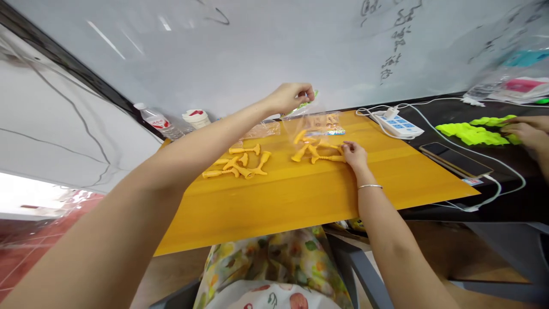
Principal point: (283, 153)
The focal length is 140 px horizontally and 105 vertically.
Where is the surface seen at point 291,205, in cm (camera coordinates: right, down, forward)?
(2.2, 18.0, 35.2)

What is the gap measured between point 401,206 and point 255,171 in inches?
18.23

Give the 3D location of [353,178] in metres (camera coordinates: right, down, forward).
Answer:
(0.218, 0.100, 0.417)

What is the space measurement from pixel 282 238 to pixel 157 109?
0.81 metres

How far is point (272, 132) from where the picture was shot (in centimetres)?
58.3

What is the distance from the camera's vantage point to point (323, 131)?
1.838ft

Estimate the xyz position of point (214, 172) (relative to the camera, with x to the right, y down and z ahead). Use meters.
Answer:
(-0.231, 0.087, 0.459)

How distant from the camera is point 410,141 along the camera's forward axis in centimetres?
52.6

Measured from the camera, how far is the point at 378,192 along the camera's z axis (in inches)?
13.01

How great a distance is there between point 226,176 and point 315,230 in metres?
0.46

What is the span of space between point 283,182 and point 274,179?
0.03m

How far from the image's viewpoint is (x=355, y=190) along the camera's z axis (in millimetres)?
390

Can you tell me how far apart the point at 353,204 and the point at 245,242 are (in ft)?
1.36

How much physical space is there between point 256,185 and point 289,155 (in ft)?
0.62

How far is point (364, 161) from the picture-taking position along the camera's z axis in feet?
1.28

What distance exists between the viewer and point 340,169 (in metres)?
0.44

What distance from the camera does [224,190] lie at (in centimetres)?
38.4

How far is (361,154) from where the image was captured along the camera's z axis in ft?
1.32
